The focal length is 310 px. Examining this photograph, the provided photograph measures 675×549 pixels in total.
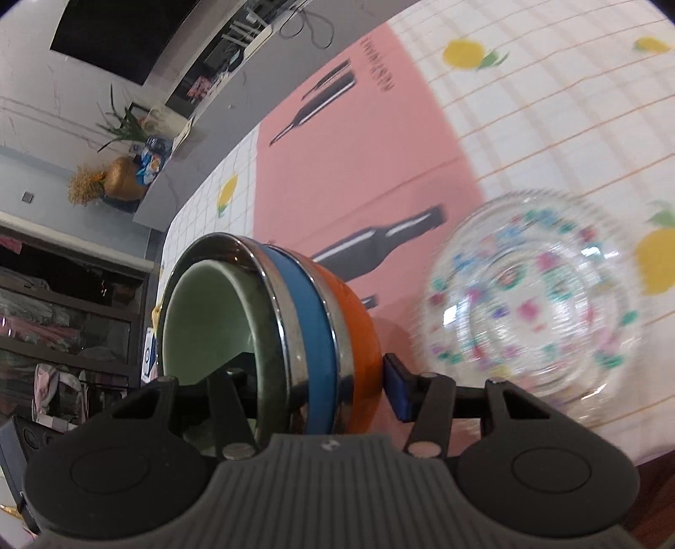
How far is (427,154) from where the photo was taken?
0.24 metres

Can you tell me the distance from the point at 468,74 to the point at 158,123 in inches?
75.35

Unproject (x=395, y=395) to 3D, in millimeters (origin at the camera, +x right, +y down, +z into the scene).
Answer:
(23, 40, 108)

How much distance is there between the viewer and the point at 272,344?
100 mm

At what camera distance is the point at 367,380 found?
116 millimetres

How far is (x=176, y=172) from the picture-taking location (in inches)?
66.44

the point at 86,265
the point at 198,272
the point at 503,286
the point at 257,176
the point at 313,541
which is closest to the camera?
the point at 313,541

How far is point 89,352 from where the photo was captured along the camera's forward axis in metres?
1.81

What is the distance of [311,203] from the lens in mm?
323

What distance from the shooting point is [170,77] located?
1296 millimetres

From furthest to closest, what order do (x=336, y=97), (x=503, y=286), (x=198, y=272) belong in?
(x=336, y=97)
(x=503, y=286)
(x=198, y=272)

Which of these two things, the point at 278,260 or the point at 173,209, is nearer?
the point at 278,260

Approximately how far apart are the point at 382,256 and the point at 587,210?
0.16 metres

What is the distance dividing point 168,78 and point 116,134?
48.0 centimetres

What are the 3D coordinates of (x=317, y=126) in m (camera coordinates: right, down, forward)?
(-0.018, -0.194, 0.356)

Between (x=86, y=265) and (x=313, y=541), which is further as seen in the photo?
(x=86, y=265)

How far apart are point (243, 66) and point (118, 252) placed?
65.88 inches

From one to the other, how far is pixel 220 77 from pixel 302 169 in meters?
1.46

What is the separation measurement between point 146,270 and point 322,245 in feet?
7.96

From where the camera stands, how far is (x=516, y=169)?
181 millimetres

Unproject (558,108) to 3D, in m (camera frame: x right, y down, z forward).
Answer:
(0.166, -0.129, 0.160)

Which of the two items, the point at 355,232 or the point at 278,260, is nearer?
the point at 278,260

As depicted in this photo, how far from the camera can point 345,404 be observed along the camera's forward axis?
10.7cm
